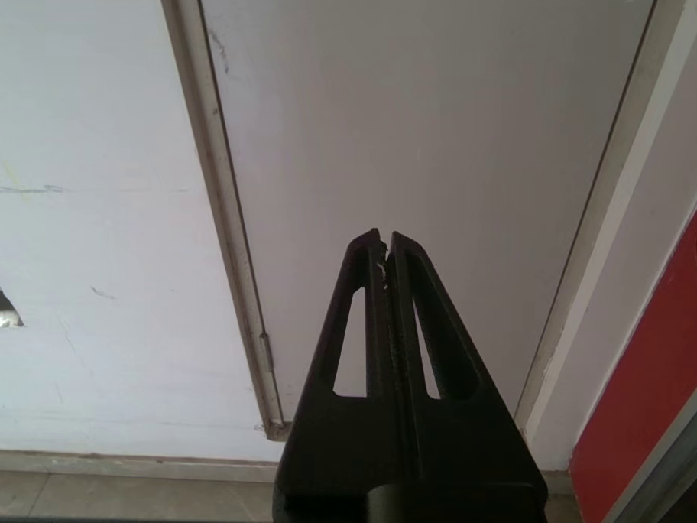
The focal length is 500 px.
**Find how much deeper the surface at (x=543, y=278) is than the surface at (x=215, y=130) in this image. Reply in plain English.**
Subtracting the depth of the surface at (x=215, y=130) from that of the surface at (x=543, y=278) gives 13.3 centimeters.

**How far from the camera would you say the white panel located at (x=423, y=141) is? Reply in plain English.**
In camera coordinates, the white panel located at (x=423, y=141) has a depth of 65.3 centimeters.

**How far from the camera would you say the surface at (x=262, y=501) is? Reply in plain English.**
The depth at the surface at (x=262, y=501) is 111.9 centimeters.

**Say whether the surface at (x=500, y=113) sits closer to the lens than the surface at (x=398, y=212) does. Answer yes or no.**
yes

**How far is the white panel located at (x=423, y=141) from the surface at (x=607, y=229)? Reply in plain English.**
The real-world distance between the white panel located at (x=423, y=141) and the surface at (x=607, y=229) is approximately 29.2 centimeters.

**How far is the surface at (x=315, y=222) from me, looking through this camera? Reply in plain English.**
The camera sees the surface at (x=315, y=222) at a depth of 74.0 centimeters.

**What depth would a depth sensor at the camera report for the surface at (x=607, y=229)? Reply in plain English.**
The surface at (x=607, y=229) has a depth from the camera of 70.4 centimeters.

